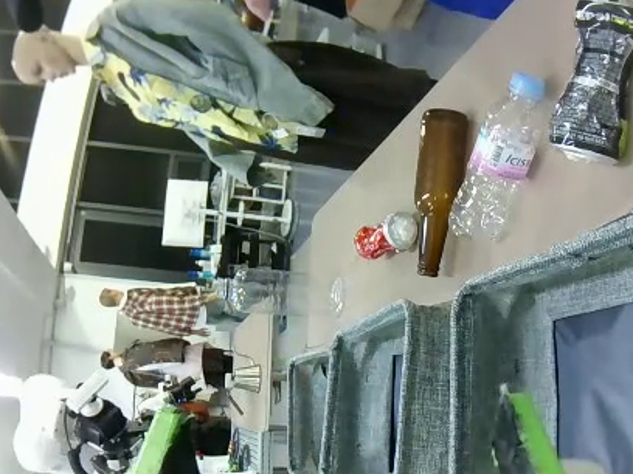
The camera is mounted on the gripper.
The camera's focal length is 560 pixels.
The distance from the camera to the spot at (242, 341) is 9 ft.
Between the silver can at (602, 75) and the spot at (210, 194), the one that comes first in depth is the silver can at (602, 75).
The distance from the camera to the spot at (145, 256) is 19 ft.
